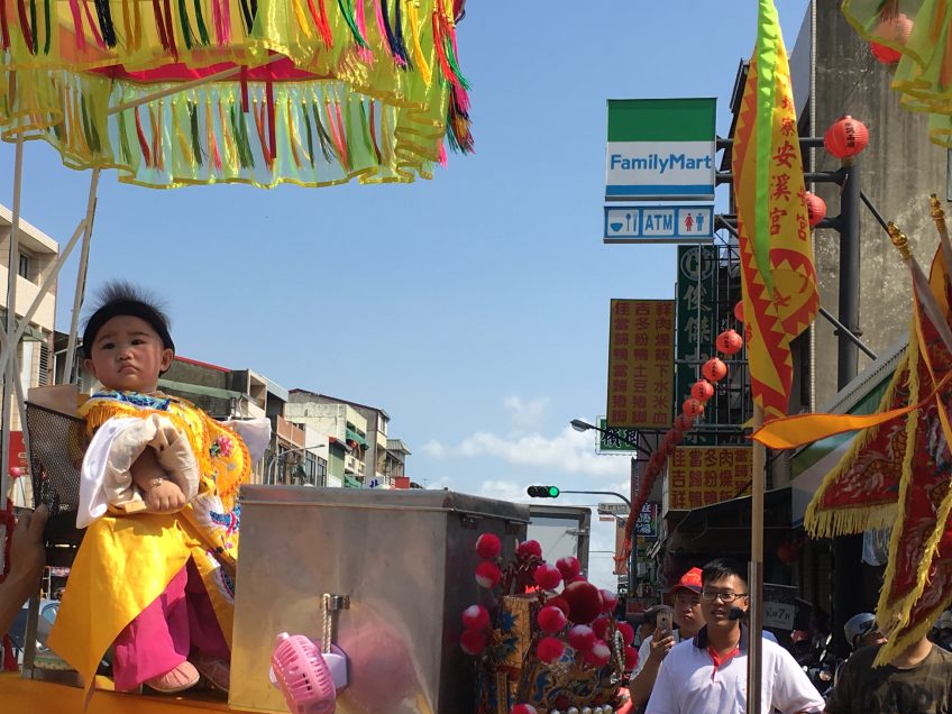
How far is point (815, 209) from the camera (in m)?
8.613
